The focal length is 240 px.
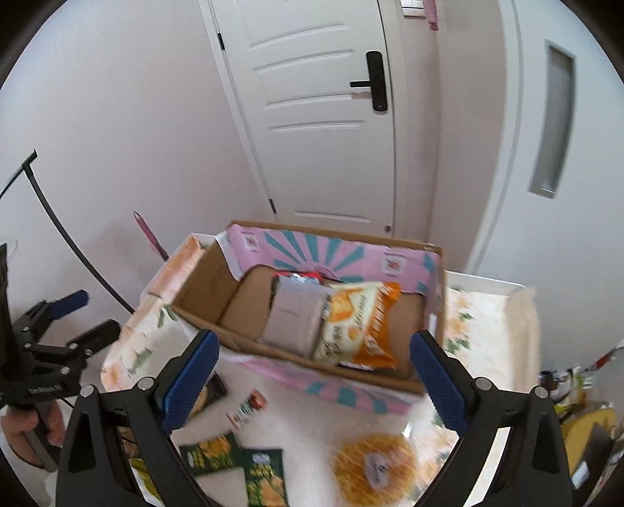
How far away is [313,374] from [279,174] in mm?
1263

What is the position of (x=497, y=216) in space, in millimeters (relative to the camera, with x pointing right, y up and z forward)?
(242, 66, 239)

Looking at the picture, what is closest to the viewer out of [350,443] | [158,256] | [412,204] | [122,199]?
[350,443]

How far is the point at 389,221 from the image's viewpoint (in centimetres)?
126.4

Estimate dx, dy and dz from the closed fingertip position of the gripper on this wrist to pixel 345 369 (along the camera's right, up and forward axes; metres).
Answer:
(0.026, -0.050, 0.058)

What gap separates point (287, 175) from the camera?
50.34 inches

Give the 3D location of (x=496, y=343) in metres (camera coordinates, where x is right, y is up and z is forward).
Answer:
(0.258, -0.109, 0.250)

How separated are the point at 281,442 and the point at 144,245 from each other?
2.974ft

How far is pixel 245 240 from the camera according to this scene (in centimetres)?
38.4

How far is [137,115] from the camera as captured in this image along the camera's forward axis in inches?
23.25

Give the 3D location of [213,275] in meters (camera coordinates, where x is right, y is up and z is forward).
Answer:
(-0.149, -0.014, 0.339)

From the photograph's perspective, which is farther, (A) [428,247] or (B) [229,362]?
(B) [229,362]

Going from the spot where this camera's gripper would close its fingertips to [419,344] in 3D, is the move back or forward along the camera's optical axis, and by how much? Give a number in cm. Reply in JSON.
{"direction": "back", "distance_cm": 3.4}

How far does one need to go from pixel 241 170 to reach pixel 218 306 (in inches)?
43.35

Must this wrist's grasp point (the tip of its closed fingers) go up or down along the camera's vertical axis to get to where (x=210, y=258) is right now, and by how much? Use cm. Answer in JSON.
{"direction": "up", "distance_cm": 4.8}

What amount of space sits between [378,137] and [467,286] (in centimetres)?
87.2

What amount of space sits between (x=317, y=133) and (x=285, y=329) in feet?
3.35

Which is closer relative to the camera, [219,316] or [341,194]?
[219,316]

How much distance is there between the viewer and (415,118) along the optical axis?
2.609ft

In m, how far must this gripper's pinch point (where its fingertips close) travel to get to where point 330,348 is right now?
0.15

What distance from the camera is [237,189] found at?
124.3 cm

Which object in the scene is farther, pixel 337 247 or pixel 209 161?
pixel 209 161

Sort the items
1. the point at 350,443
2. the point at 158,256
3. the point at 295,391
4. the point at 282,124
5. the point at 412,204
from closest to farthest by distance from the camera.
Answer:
the point at 350,443 < the point at 295,391 < the point at 158,256 < the point at 282,124 < the point at 412,204

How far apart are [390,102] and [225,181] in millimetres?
890

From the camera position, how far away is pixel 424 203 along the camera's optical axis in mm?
1094

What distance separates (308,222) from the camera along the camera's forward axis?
150.1cm

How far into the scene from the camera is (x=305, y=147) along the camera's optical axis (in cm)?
110.3
